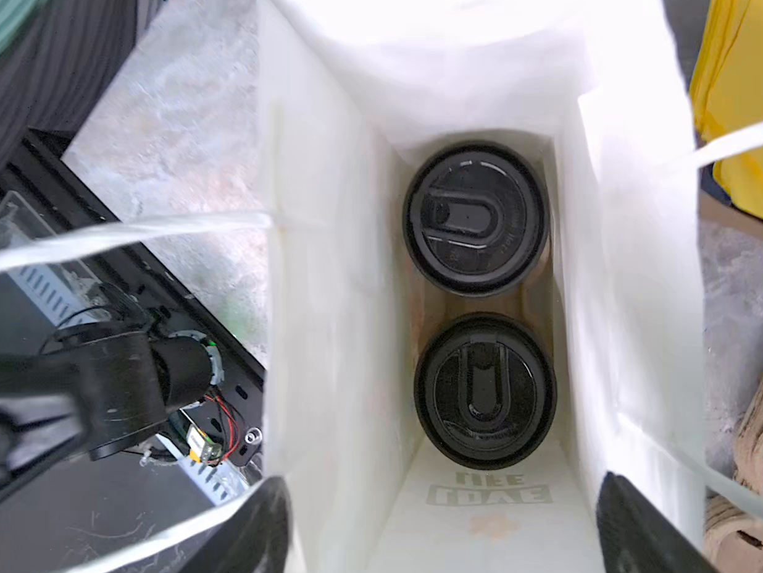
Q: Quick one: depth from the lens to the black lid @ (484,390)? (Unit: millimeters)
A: 246 mm
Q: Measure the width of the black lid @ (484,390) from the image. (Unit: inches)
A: 3.3 in
